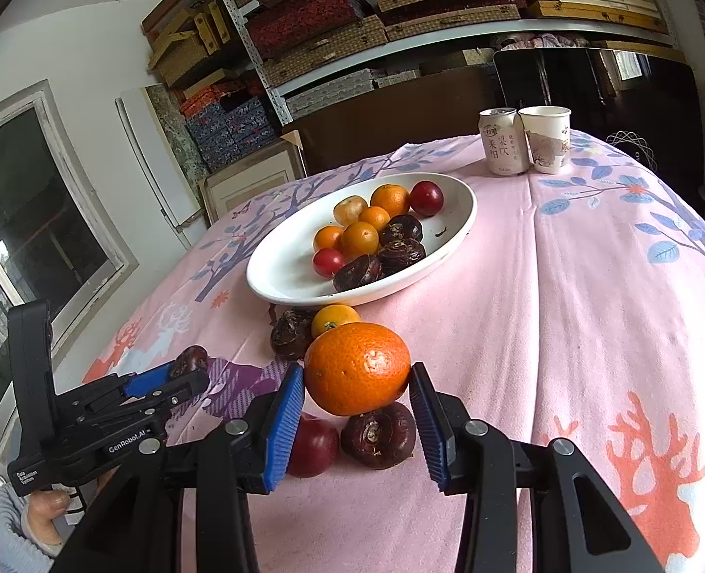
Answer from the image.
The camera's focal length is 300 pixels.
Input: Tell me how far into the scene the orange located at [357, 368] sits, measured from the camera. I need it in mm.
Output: ~108mm
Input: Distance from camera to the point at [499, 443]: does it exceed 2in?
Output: yes
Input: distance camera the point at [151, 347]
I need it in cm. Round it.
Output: ~35cm
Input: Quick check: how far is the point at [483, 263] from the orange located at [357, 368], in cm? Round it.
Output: ~18cm
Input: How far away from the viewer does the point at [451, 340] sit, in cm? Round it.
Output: ~20cm
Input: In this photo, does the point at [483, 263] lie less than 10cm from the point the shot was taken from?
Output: no
